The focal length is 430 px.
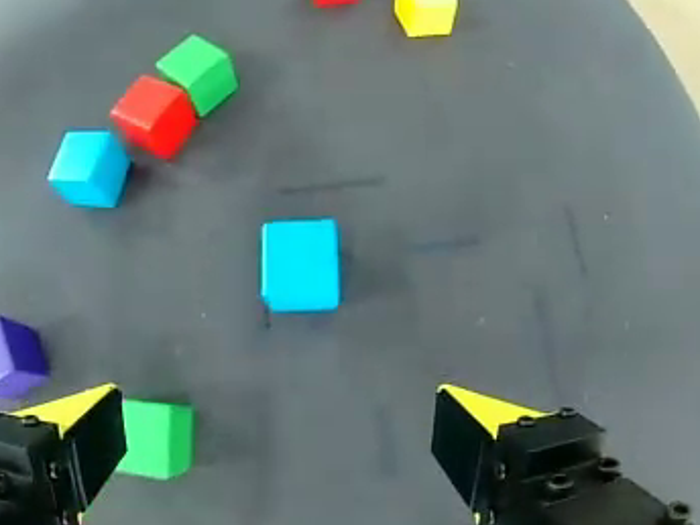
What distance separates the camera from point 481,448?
0.272 ft

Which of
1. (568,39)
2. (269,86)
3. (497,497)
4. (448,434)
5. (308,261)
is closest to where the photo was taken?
(497,497)

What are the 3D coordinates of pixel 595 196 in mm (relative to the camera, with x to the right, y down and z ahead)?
(143, -36, 218)

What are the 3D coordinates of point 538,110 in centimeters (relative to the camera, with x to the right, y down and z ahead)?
(11.8, -9.0, 23.6)

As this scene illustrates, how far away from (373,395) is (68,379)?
14.6 centimetres

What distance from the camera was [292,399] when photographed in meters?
0.177

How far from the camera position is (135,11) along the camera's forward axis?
25.6cm

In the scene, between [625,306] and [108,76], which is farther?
[108,76]

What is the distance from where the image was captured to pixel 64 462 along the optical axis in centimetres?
6.3

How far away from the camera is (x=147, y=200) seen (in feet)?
0.672

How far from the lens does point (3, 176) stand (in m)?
0.206

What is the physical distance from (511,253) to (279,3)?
22.4cm

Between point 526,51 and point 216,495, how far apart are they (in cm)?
31.6

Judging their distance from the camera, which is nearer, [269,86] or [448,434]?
[448,434]

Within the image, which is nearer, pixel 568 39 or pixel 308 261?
pixel 308 261

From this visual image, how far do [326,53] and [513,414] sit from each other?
9.02 inches

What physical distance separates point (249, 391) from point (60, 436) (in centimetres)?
11.5

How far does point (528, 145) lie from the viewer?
22.7 cm

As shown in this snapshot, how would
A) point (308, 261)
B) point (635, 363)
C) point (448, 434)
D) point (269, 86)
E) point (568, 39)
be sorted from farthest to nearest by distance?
1. point (568, 39)
2. point (269, 86)
3. point (635, 363)
4. point (308, 261)
5. point (448, 434)

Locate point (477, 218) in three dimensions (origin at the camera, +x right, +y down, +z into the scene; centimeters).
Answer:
(6.4, -2.1, 21.0)

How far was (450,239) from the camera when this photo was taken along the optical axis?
206 mm

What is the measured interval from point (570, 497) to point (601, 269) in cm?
17.8

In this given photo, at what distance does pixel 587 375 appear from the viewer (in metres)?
0.186
